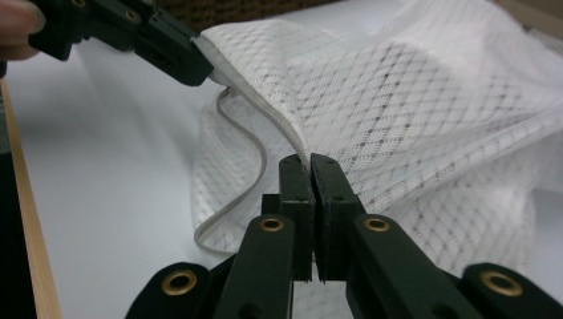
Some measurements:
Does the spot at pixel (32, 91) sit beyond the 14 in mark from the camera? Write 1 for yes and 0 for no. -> 0
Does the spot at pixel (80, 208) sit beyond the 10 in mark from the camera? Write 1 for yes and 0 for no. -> 0
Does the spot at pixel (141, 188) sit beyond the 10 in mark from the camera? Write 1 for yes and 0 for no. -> 0
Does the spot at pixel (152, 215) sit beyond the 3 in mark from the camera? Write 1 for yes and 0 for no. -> 1
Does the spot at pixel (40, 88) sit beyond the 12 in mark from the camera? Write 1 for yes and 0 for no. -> 0
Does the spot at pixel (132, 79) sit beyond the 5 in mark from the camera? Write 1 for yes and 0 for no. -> 1
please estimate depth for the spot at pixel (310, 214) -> 3.0 in.
